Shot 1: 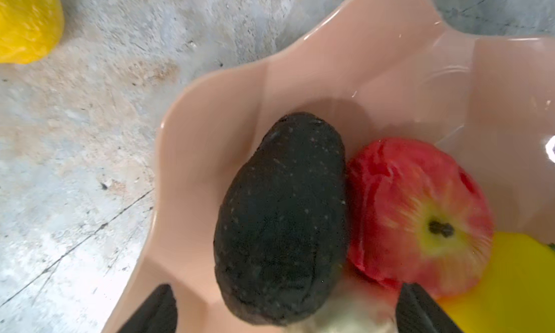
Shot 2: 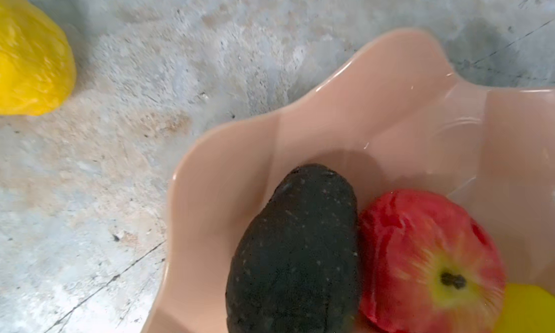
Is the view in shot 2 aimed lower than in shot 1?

No

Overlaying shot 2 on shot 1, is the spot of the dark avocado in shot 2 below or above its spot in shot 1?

Below

